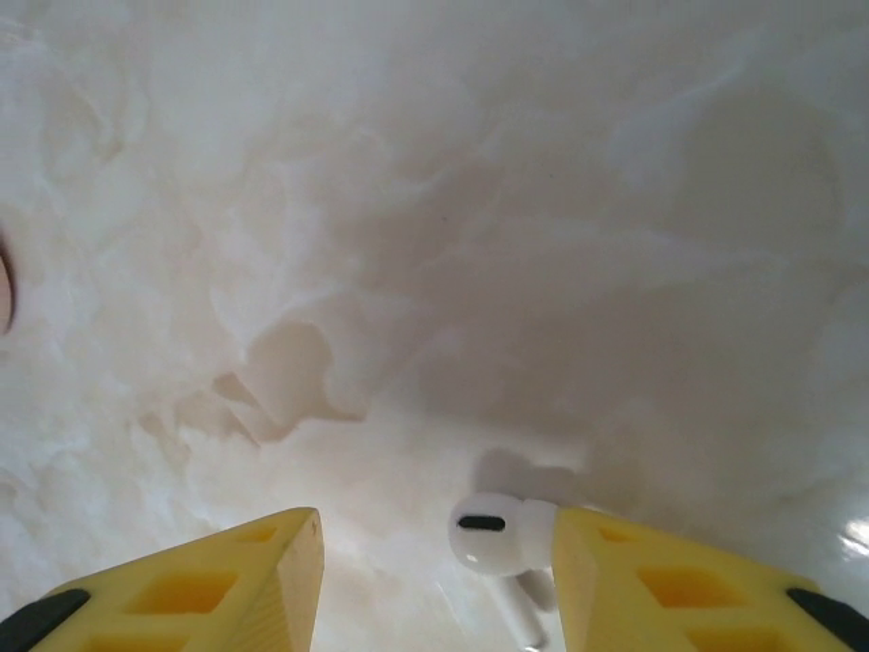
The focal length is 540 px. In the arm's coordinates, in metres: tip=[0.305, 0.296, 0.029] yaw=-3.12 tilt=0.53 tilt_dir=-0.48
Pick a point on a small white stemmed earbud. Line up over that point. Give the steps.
Small white stemmed earbud: at (498, 534)
Spot straight below the gripper: (479, 486)
Offset right in the picture ≈ 0.006 m
Offset up in the picture ≈ -0.008 m
Picture right, in the arm's axes = (cos(yaw), sin(yaw)) = (cos(-3.12), sin(-3.12)) = (-1.000, -0.022)
Picture up, in the arm's axes = (-sin(yaw), cos(yaw)) = (0.022, -1.000)
Move = offset right · picture right + offset up · picture up = 0.006 · (-1.000, -0.022) + (-0.008) · (0.022, -1.000) = (-0.006, 0.008) m
Goal = tip + move = (0.305, 0.296) + (-0.006, 0.008) = (0.299, 0.304) m
Distance to move = √((-0.006)² + 0.008²) = 0.010 m
Lined up before moving (within 0.02 m)? 0.010 < 0.02, so yes
